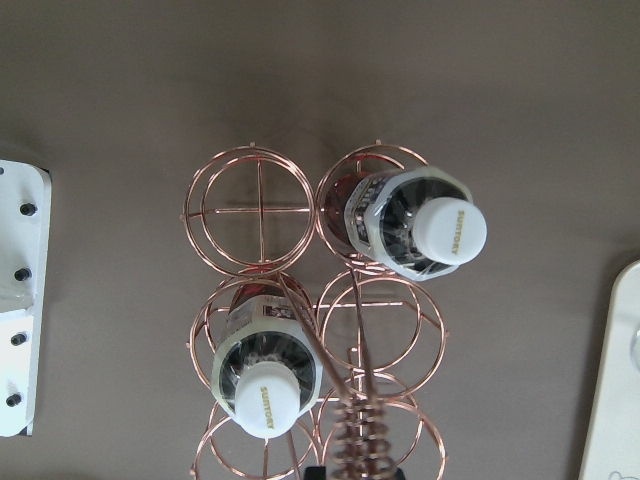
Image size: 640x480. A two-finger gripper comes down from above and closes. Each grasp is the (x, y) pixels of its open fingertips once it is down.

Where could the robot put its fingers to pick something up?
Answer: [[405, 293], [425, 155]]

